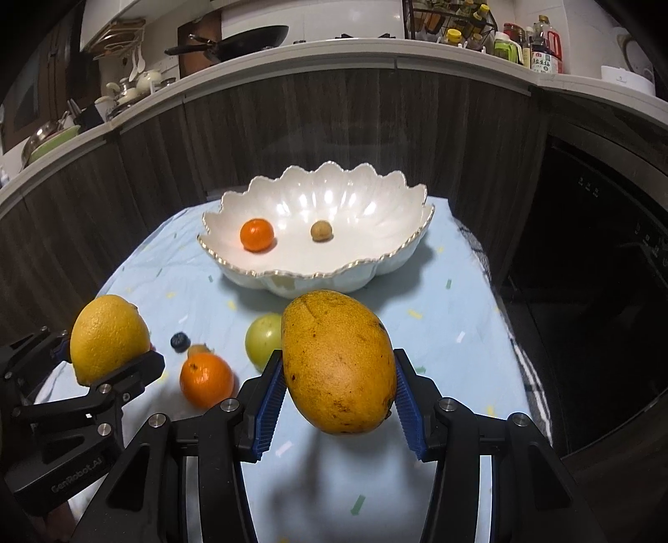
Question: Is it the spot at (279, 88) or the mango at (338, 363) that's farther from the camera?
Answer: the spot at (279, 88)

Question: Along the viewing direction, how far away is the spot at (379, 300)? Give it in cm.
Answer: Around 25.8 centimeters.

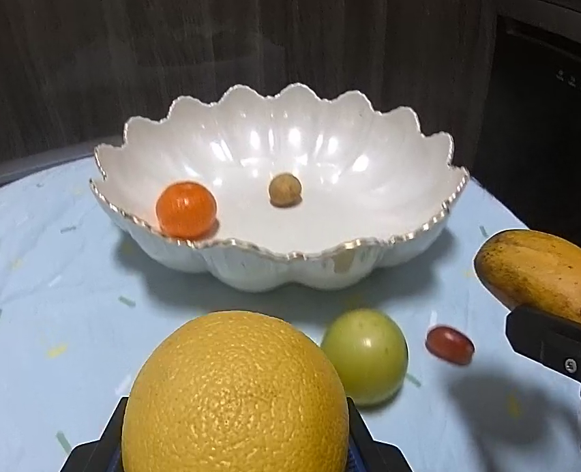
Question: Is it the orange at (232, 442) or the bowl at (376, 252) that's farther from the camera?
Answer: the bowl

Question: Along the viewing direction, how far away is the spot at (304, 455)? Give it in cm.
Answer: Around 7.2 centimeters.

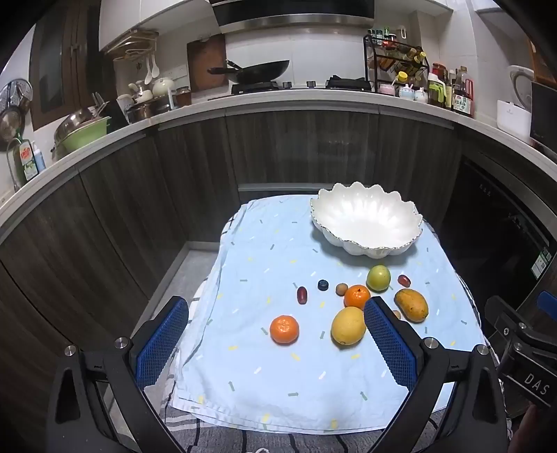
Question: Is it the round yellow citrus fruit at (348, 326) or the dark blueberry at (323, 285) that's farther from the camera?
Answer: the dark blueberry

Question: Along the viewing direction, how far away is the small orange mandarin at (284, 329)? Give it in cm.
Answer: Around 30.1 centimeters.

